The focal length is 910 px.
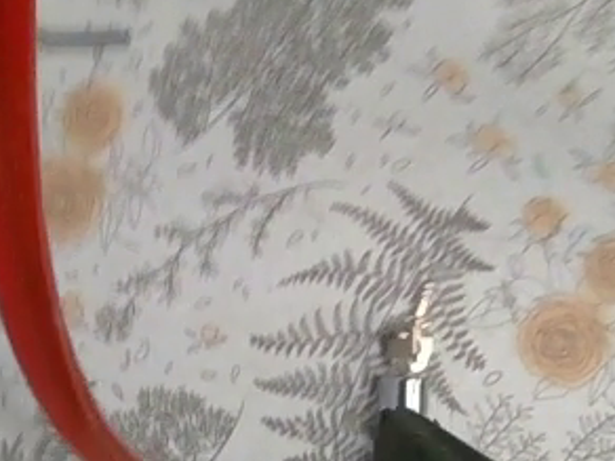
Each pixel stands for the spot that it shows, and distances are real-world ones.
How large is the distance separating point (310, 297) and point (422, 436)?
0.959 ft

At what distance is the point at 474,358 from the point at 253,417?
4.07 inches

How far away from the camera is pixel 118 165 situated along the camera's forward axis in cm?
41.8

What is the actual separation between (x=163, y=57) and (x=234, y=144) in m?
0.053

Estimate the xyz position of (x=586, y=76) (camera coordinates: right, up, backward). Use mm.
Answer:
(125, 69, -448)

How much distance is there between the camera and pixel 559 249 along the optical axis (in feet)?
1.426

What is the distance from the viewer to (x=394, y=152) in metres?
0.433

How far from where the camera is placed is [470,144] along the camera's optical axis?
43.8 cm

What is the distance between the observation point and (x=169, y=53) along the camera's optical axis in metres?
0.429

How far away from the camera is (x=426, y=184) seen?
0.432m

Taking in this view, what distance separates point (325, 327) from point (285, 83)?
4.53 inches

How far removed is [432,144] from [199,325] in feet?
0.447

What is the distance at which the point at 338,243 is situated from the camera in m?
0.424

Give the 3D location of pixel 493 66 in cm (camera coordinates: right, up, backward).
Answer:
(8.3, 7.5, -44.4)

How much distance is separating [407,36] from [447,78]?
0.089 feet

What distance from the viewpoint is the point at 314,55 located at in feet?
1.431

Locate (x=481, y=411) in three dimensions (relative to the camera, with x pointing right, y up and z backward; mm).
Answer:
(76, -82, -419)

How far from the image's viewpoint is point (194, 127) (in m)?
0.425
